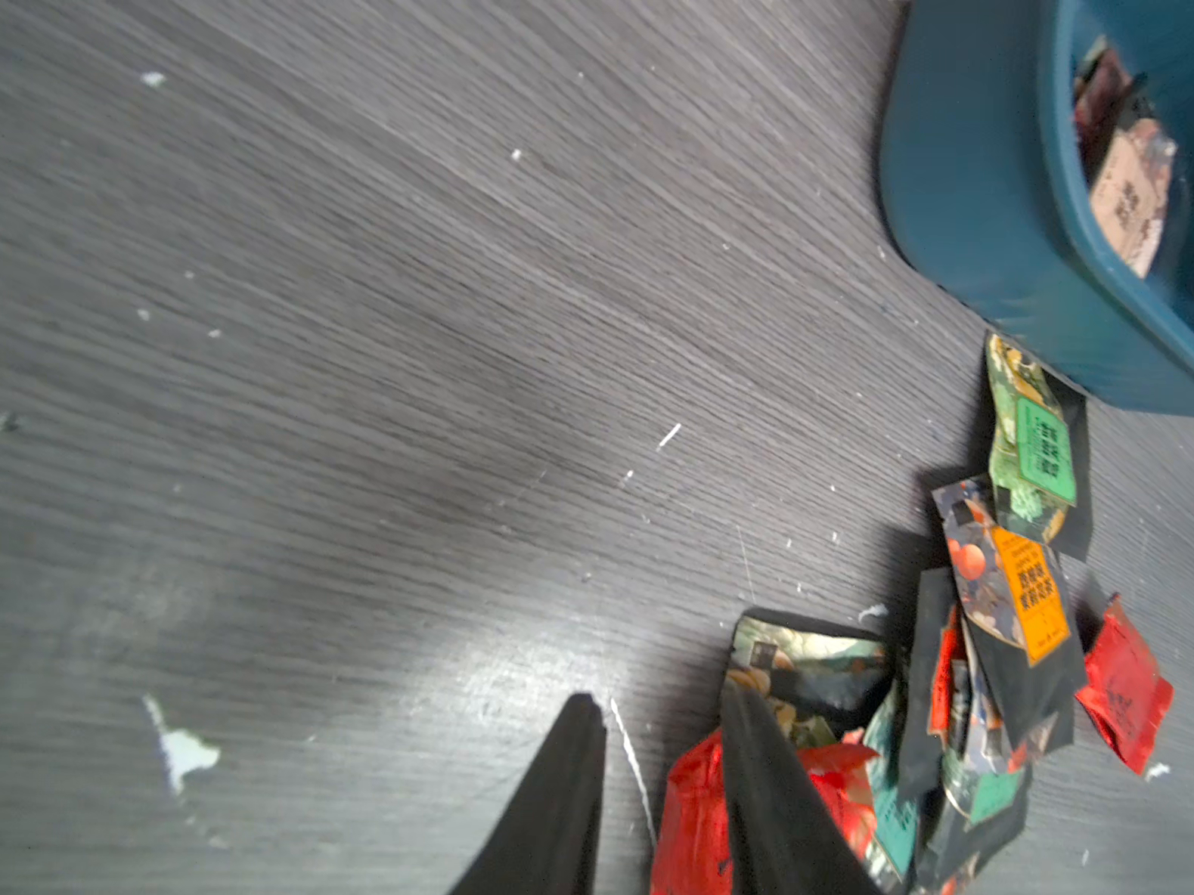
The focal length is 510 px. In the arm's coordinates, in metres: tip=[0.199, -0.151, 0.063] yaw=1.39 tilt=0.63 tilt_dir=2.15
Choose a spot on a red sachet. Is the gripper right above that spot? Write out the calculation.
Red sachet: pixel (689, 818)
Going straight down, the gripper lands at: (561, 625)
Error right in the image ≈ 0.028 m
Error up in the image ≈ -0.049 m
Image right, in the arm's axes = (cos(yaw), sin(yaw)) = (cos(1.39), sin(1.39)) = (0.180, 0.984)
Image up, in the arm's axes = (-sin(yaw), cos(yaw)) = (-0.984, 0.180)
Move = error right × image right + error up × image up = 0.028 × (0.180, 0.984) + (-0.049) × (-0.984, 0.180) = (0.053, 0.019) m
Goal = tip + move = (0.199, -0.151) + (0.053, 0.019) = (0.252, -0.132) m
Distance to move = √(0.053² + 0.019²) = 0.056 m
Lined up (within 0.02 m)? 0.056 ≥ 0.02, so no
